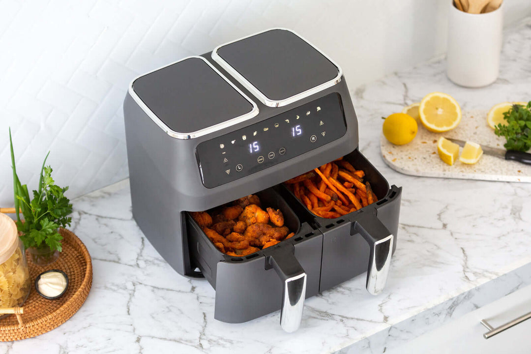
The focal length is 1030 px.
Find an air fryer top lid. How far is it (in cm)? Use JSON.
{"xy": [278, 66], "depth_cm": 166.6}
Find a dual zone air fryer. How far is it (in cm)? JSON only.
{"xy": [223, 168], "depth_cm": 157.9}
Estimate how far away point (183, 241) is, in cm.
165.7
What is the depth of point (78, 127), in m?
1.808
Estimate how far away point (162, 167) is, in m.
1.594
